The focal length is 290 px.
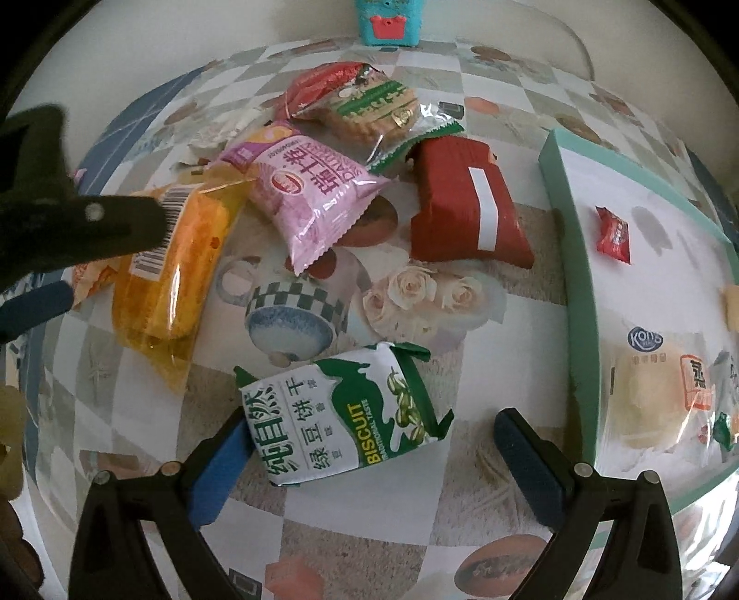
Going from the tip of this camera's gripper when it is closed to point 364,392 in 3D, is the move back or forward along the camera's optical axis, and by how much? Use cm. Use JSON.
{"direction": "back", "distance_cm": 3.5}

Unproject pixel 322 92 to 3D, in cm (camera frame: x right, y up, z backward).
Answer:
(-3.2, 14.5, -13.1)

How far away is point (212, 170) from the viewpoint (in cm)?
12.1

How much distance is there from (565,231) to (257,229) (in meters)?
0.166

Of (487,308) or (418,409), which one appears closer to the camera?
(418,409)

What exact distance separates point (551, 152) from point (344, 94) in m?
0.124

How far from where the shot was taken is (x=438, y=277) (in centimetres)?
12.9

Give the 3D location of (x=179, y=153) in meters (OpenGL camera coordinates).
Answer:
(-0.175, 0.155, -0.175)

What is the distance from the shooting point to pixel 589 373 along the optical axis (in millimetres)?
90

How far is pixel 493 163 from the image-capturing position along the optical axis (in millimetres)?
119

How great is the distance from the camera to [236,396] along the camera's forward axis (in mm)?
119

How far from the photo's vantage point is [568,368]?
11.3cm

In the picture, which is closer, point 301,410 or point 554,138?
point 301,410

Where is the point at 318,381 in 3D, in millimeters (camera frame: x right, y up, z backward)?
(-19, -19, -95)

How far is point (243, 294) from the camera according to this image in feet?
0.433

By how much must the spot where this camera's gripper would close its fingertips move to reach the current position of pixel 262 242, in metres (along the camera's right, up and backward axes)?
(-0.061, 0.081, -0.011)

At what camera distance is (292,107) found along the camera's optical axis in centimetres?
13.6

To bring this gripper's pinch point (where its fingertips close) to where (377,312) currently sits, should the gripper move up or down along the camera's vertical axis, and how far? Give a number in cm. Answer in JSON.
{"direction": "up", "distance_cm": 4.2}

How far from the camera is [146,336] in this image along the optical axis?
97mm

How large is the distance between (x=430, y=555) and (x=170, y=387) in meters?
0.153

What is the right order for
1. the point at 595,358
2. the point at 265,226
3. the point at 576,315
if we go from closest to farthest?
the point at 595,358, the point at 576,315, the point at 265,226

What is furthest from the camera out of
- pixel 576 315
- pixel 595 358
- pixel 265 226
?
pixel 265 226

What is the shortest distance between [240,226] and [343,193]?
0.069 m

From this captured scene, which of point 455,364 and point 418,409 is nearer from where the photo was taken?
point 418,409

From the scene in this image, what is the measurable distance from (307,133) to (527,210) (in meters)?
0.133

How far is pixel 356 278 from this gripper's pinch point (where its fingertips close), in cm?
5.9

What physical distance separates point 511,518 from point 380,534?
0.196ft
